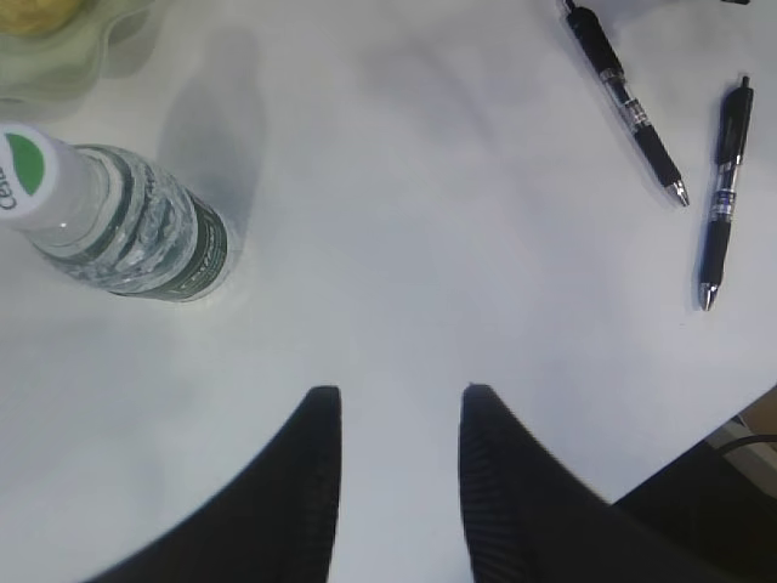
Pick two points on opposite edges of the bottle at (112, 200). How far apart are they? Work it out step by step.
Actual size ≈ 5.9 cm
Opposite edges: (92, 286), (124, 151)
Apparent size = √((124 − 92)² + (286 − 151)²) = 139 px
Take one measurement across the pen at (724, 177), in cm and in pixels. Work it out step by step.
Actual size ≈ 13.8 cm
Opposite edges: (702, 307), (740, 85)
Apparent size = √((740 − 702)² + (307 − 85)²) = 225 px
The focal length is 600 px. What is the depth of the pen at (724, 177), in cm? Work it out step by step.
Depth = focal length × actual size / apparent size = 600 × 13.8 / 225 = 36.8 cm
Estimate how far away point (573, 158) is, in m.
0.374
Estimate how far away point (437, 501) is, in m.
0.353
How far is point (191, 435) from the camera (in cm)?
35.5
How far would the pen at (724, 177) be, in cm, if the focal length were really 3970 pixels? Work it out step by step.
Depth = focal length × actual size / apparent size = 3970 × 13.8 / 225 = 243.5 cm
